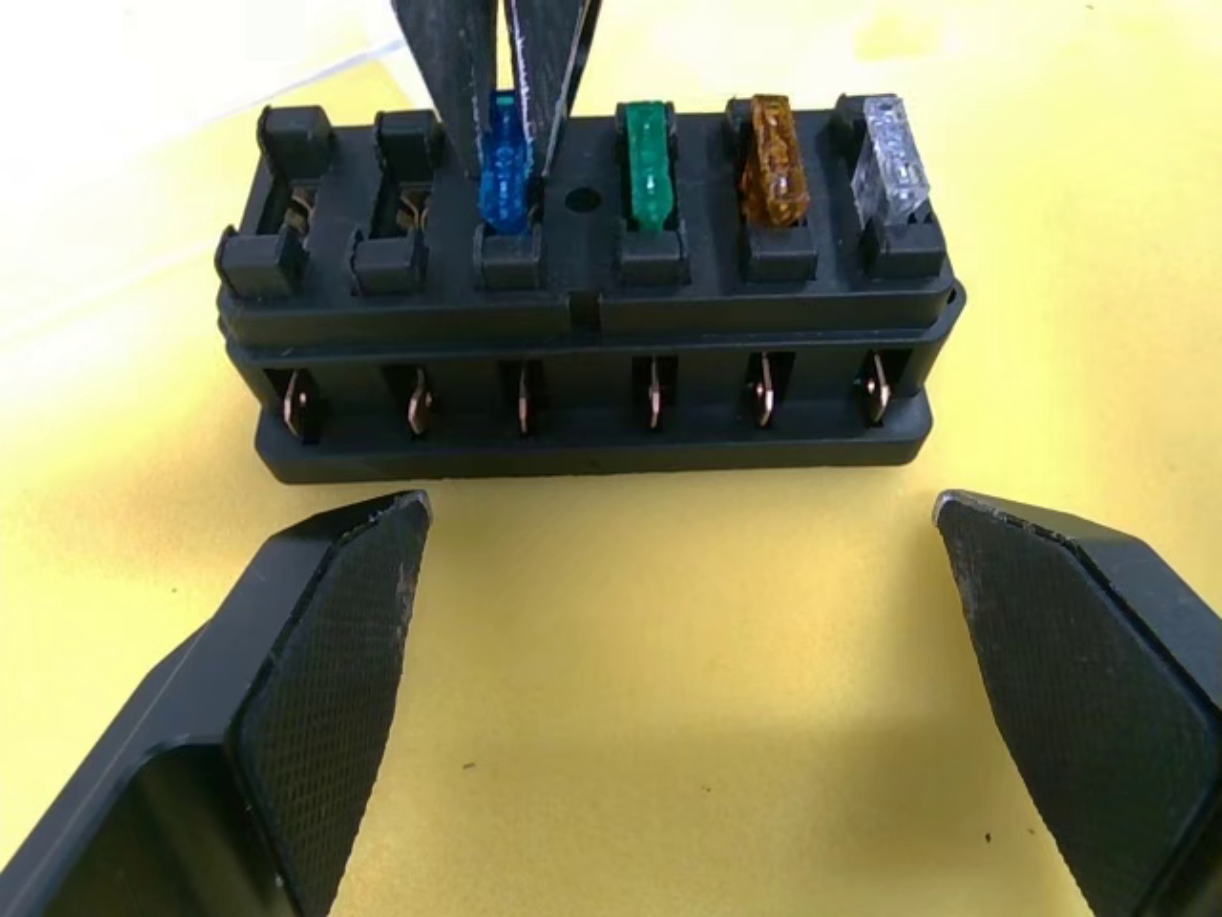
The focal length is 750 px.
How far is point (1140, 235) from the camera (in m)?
0.131
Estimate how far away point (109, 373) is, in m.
0.122
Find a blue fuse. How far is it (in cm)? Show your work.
Location: (506, 161)
Endpoints: (502, 233), (507, 90)
Size in the image = √((507 - 502)² + (233 - 90)²) = 143 px
Physical size ≈ 1.8 cm
Distance = focal length · physical size / size in the image = 750 · 1.8 / 143 = 9.4 cm
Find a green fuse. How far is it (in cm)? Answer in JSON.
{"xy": [646, 115], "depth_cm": 9.5}
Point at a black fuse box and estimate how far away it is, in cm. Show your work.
Location: (409, 342)
Endpoints: (217, 298), (952, 273)
Size in the image = √((952 - 217)² + (298 - 273)²) = 735 px
Physical size ≈ 9.1 cm
Distance = focal length · physical size / size in the image = 750 · 9.1 / 735 = 9.3 cm
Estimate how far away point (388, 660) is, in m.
0.084
